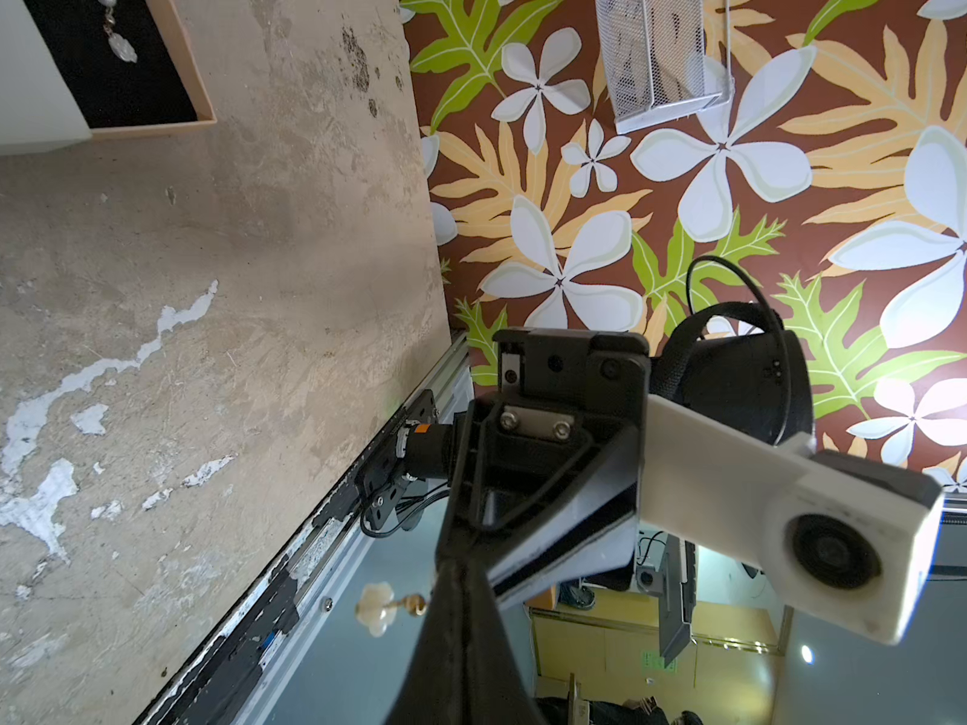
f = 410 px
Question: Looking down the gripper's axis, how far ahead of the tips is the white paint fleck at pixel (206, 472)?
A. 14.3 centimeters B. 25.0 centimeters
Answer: A

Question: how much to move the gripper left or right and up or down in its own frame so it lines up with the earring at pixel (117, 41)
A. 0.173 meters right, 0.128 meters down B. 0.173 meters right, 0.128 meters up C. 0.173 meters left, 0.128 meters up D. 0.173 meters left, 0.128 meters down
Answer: C

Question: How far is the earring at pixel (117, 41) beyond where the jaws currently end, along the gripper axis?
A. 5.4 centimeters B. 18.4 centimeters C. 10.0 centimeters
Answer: B

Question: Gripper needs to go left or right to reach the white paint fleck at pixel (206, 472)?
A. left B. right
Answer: A

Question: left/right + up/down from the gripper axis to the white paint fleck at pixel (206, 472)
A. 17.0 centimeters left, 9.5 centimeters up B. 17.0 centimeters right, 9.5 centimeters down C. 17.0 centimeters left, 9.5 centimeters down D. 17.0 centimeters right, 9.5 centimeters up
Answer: C

